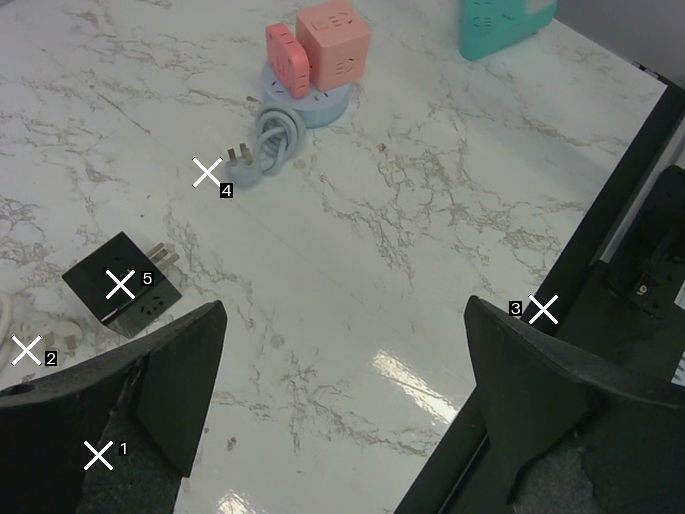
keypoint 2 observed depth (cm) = 36
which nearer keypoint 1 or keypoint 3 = keypoint 1
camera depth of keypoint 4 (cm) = 45
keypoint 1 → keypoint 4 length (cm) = 41
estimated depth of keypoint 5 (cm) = 33
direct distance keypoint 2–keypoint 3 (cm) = 49
